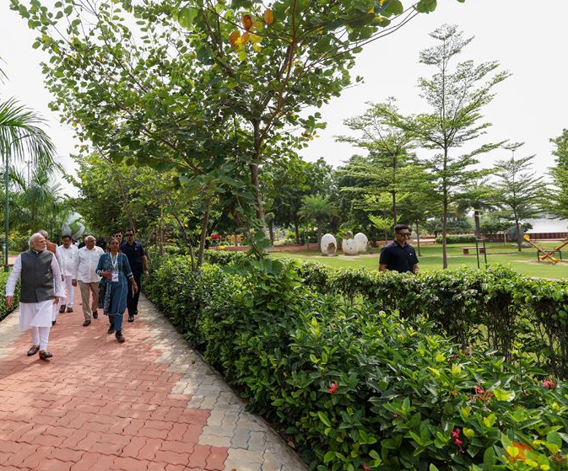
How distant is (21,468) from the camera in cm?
264

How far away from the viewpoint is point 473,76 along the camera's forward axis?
1533 centimetres

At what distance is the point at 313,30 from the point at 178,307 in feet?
16.6

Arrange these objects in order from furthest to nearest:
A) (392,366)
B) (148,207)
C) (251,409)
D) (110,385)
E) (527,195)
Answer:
(527,195) → (148,207) → (110,385) → (251,409) → (392,366)

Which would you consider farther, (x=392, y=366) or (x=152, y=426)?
(x=152, y=426)

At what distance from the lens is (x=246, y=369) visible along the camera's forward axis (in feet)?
11.6

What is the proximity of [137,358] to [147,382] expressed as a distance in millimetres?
928

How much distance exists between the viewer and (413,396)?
204 centimetres

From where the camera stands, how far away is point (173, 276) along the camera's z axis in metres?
7.45

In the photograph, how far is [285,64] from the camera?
3.70 meters

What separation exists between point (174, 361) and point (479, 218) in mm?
64328

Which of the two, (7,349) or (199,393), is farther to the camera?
(7,349)

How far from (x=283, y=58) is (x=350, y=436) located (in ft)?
12.1

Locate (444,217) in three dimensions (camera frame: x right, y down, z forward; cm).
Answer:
(784, -88, 1723)

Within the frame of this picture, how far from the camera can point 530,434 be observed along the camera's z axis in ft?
5.52

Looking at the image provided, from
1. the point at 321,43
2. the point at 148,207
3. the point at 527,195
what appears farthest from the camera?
the point at 527,195

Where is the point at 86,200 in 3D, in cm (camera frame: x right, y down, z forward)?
(-928, -163, 1627)

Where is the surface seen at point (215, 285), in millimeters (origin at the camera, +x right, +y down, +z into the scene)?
(-1044, 754, 5346)

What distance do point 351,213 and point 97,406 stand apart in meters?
36.9

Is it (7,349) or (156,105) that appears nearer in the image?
(156,105)

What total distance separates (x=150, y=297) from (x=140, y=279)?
6.69 ft

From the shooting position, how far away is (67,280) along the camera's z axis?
27.1 ft

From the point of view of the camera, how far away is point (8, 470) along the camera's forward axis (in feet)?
8.61
